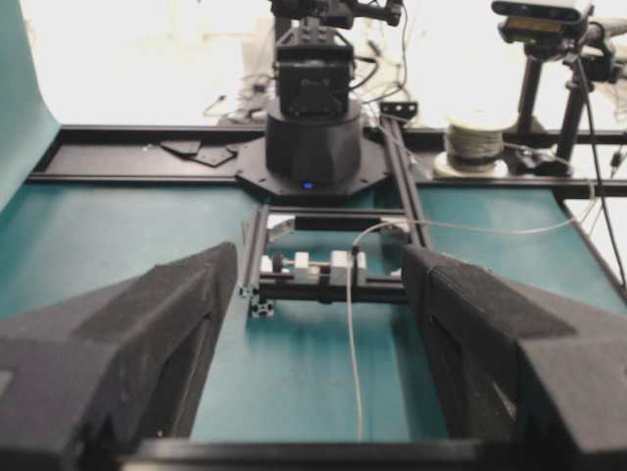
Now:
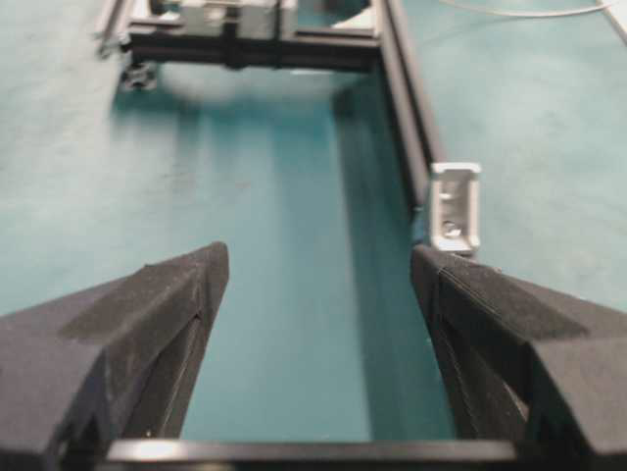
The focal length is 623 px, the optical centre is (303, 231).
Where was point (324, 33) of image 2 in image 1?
[385, 280]
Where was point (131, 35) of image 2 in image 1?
[260, 284]
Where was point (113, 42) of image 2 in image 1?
[249, 288]
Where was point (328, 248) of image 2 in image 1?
[391, 426]
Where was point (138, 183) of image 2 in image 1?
[268, 381]
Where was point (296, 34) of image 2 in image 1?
[366, 281]
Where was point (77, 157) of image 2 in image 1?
[228, 364]
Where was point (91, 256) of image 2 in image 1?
[243, 429]
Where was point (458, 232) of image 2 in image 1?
hidden
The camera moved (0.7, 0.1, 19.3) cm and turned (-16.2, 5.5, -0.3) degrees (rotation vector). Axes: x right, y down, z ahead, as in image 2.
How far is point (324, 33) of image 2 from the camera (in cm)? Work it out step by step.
In image 1: (385, 280)
Lens distortion: small
Corrected for the turn = (385, 280) rotated by (16.2, -5.5, 0.3) degrees = (325, 102)
Shift in y = 102 - 33 = 69 px
Pixels from centre = 102 - 231 = -129 px
Depth = (focal length * move down - pixels from centre * move ahead) / shift = (623 * 0.1 - (-129) * 19.3) / 69 = (62.3 - (-2489.7)) / 69 = 2552 / 69 = 37.0 cm
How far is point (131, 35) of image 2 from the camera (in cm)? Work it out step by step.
In image 1: (260, 284)
Lens distortion: small
Corrected for the turn = (260, 284) rotated by (16.2, -5.5, 0.3) degrees = (198, 105)
Shift in y = 105 - 35 = 70 px
Pixels from centre = 105 - 231 = -126 px
Depth = (focal length * move down - pixels from centre * move ahead) / shift = (623 * 0.1 - (-126) * 19.3) / 70 = (62.3 - (-2431.8)) / 70 = 2494.1 / 70 = 35.6 cm
